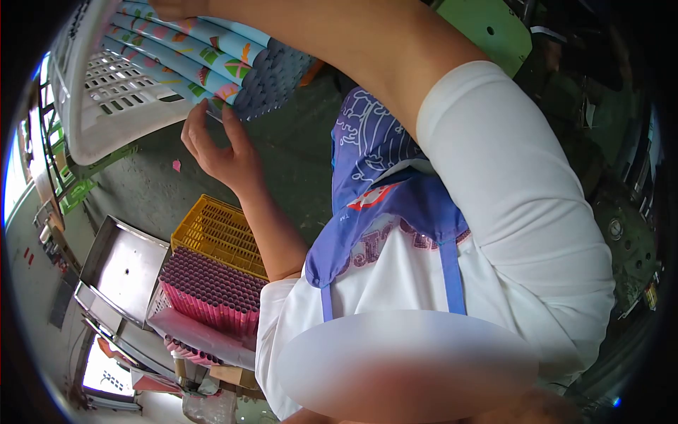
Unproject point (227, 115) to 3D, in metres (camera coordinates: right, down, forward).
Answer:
(-0.140, -0.123, 0.224)

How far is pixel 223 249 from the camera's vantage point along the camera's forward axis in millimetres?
1039

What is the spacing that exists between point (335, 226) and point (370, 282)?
0.301 feet

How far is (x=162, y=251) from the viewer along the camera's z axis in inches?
66.55

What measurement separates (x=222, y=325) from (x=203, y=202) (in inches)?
30.10

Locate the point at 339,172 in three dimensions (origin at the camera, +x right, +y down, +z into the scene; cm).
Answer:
(0.1, -8.6, 43.6)

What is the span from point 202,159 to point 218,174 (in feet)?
0.099

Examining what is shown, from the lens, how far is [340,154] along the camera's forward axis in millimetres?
421

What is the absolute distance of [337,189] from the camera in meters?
0.450

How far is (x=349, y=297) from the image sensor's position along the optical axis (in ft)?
0.675

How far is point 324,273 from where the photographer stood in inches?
9.09

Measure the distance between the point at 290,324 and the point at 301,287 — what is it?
0.047 m

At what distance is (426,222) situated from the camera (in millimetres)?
176

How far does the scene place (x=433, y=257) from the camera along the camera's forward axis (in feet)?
0.554

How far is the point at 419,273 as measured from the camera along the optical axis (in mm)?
163

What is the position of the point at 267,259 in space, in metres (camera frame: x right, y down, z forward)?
(-0.128, 0.079, 0.369)
